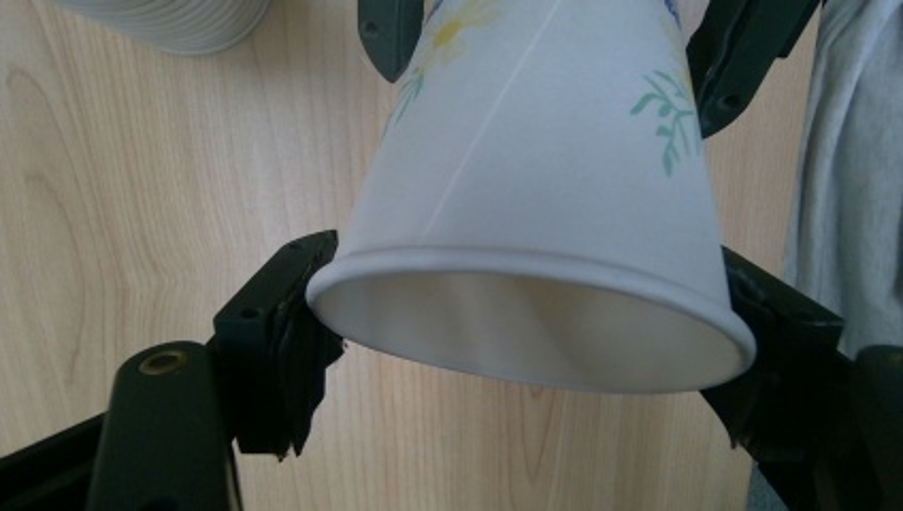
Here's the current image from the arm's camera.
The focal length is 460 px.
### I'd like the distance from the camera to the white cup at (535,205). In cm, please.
6.4 cm.

